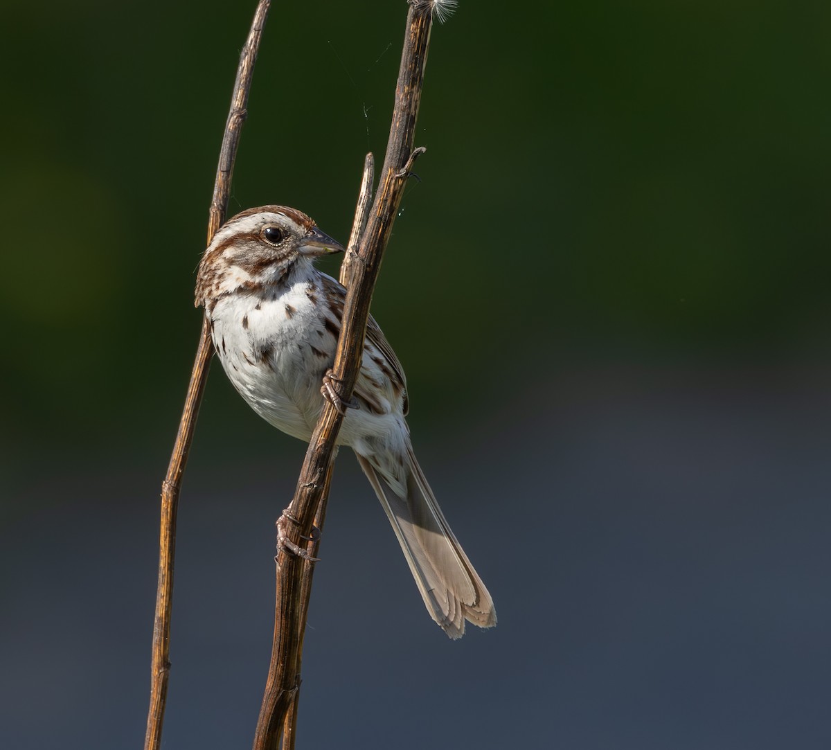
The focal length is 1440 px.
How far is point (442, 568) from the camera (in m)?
0.396
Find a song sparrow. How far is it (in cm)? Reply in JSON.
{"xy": [296, 365], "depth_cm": 39.0}
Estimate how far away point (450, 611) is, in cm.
37.9
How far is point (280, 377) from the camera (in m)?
0.391
